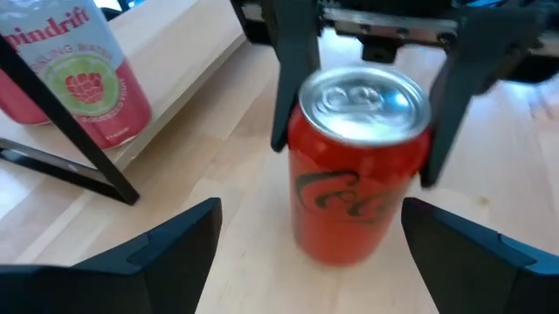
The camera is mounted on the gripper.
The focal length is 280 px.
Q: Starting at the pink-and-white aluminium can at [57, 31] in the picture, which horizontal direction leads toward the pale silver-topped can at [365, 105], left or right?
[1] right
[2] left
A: 1
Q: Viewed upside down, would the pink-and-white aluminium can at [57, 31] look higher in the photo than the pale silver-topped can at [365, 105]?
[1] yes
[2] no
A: 2
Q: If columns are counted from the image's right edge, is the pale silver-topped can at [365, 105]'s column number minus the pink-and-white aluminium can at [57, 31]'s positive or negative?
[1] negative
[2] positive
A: 1
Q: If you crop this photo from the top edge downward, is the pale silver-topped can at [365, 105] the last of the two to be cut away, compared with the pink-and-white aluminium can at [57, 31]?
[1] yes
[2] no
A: 1
